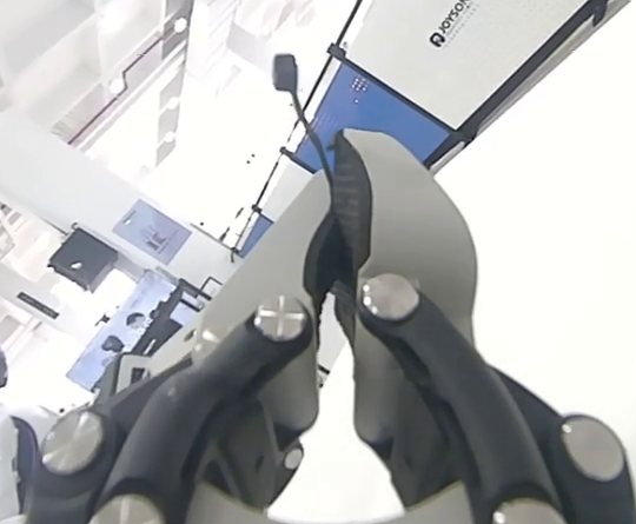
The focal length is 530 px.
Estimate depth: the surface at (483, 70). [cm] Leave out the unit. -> 249
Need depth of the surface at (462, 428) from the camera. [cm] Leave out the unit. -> 7
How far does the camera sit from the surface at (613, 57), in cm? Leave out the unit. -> 41
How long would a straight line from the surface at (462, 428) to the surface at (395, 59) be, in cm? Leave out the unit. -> 282
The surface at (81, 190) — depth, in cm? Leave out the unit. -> 410
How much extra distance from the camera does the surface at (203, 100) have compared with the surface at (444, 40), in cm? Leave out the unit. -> 323
